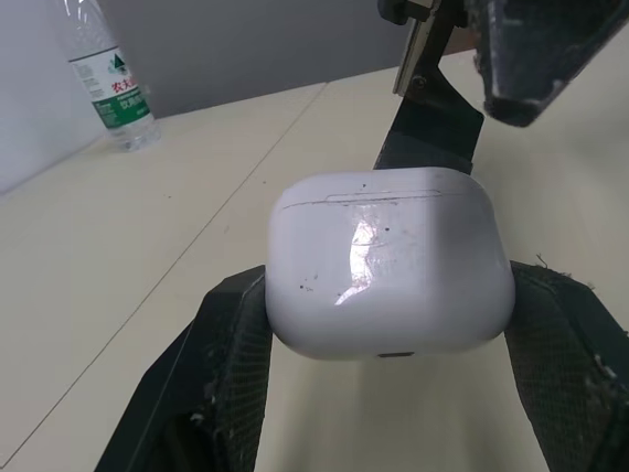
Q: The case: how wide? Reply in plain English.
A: To grasp the case, the gripper must open about 4.9 centimeters.
